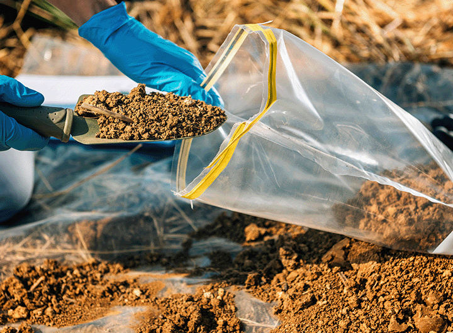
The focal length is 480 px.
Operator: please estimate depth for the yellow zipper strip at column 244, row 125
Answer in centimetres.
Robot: Close to 47.0 centimetres.
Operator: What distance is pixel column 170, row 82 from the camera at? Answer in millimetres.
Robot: Somewhere near 566 millimetres.
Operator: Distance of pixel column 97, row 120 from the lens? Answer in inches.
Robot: 19.1 inches, roughly.
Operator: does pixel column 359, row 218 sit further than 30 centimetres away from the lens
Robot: Yep
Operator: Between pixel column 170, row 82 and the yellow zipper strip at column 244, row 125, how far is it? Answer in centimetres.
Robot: Close to 14.0 centimetres.
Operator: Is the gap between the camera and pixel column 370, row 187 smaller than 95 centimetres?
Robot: Yep
